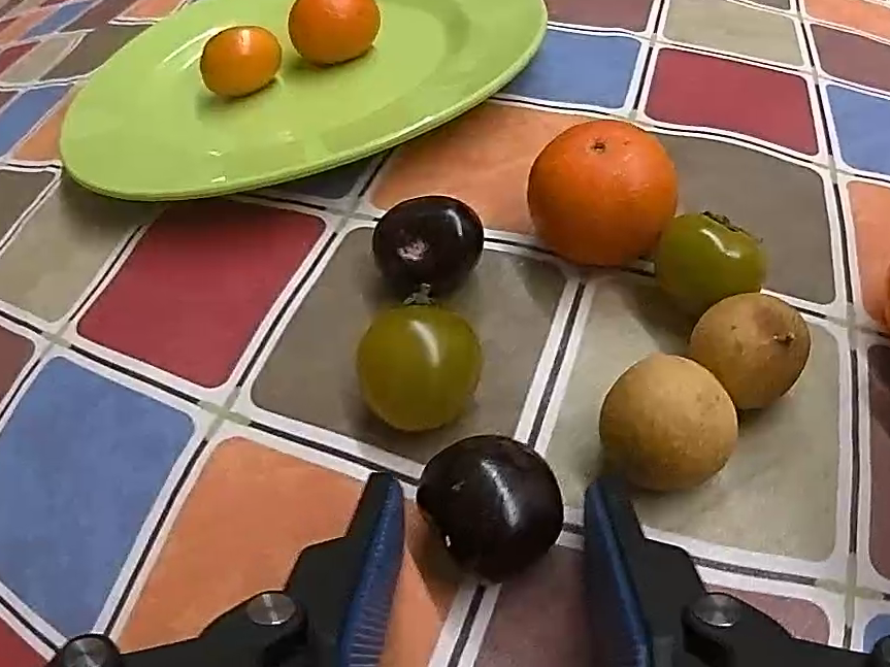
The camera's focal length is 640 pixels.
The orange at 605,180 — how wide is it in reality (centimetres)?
3.9 centimetres
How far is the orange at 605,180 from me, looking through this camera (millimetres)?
151 millimetres
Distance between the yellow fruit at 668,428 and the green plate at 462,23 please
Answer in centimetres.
21.4 centimetres
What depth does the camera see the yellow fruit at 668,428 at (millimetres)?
116 millimetres
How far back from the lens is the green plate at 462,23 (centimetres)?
25.7 centimetres
